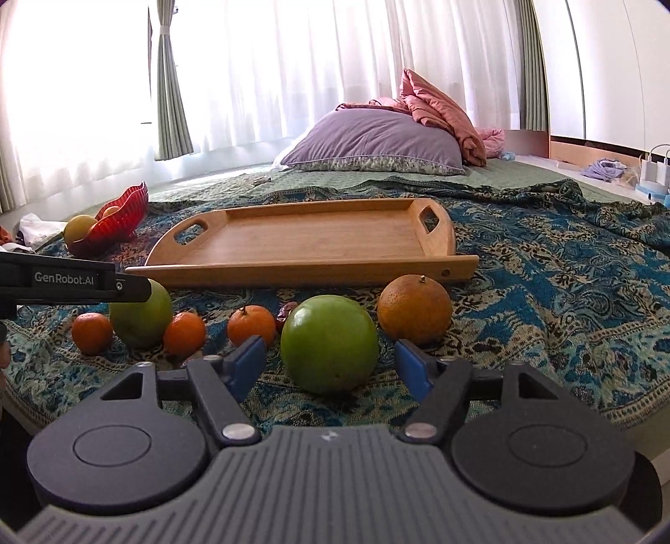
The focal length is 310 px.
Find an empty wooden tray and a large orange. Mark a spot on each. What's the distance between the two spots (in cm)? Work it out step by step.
Empty wooden tray: at (309, 240), depth ≈ 38.5 cm
Large orange: at (414, 308), depth ≈ 18.9 cm
Gap across the image ≈ 9.8 cm
Depth gap = 38.5 - 18.9 = 19.6 cm
Distance = √(gap across the image² + depth gap²) = √(9.8² + 19.6²) = 21.9 cm
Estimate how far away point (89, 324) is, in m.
0.199
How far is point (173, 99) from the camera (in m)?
1.495
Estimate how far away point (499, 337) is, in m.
0.187
